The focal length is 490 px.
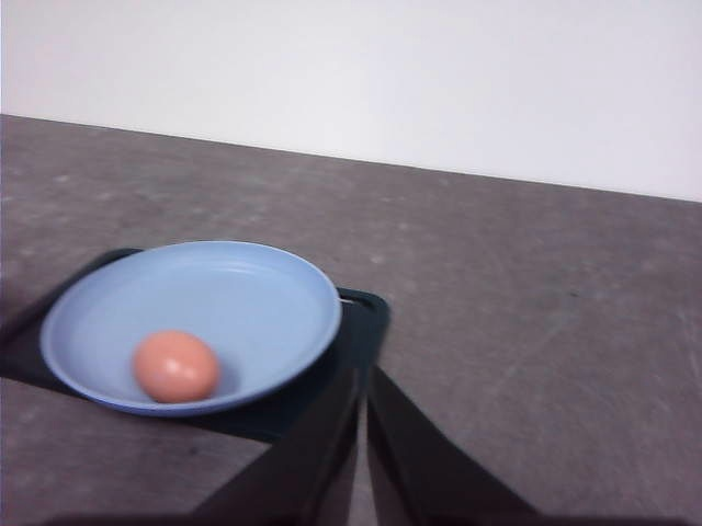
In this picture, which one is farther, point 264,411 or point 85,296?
point 85,296

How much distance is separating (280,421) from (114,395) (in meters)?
0.104

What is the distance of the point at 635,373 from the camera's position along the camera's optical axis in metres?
0.379

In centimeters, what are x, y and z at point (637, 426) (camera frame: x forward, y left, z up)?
(33.3, -18.5, -11.1)

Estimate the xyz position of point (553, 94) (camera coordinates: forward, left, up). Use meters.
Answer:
(0.656, -0.253, 0.220)

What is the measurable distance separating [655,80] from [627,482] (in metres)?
0.529

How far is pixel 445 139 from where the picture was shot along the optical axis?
71.0cm

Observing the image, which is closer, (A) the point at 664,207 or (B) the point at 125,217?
(B) the point at 125,217

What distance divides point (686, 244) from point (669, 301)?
150mm

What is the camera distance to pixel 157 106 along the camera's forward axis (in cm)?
76.8

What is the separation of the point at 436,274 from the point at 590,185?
0.355 metres

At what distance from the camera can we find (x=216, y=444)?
29.9 cm

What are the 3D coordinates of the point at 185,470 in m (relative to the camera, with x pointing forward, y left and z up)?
(0.282, 0.099, -0.118)

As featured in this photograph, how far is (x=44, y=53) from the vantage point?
0.760 m

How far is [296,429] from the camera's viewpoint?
89 mm

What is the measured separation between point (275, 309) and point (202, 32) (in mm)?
497

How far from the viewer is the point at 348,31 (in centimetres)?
66.7

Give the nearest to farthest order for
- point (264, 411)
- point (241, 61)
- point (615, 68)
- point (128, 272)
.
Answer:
point (264, 411), point (128, 272), point (615, 68), point (241, 61)

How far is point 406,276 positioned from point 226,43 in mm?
460

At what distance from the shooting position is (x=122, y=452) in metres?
0.290

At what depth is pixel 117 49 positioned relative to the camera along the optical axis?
2.419 ft

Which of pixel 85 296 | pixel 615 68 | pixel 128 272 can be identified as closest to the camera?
pixel 85 296

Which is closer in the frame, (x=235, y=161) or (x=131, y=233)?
(x=131, y=233)
